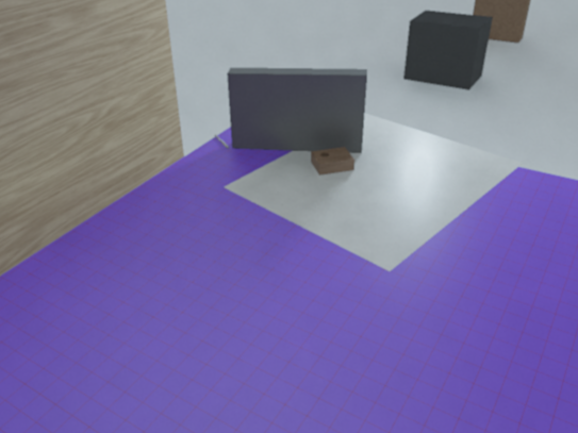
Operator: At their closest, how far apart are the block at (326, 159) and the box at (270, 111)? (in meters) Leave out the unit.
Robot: 0.02
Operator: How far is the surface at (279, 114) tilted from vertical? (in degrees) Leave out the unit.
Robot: 0
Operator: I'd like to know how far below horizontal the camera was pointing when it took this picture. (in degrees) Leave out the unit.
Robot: 34
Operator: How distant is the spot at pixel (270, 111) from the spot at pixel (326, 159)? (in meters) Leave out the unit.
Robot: 0.14
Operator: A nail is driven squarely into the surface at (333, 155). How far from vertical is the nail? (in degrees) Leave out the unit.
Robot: 1
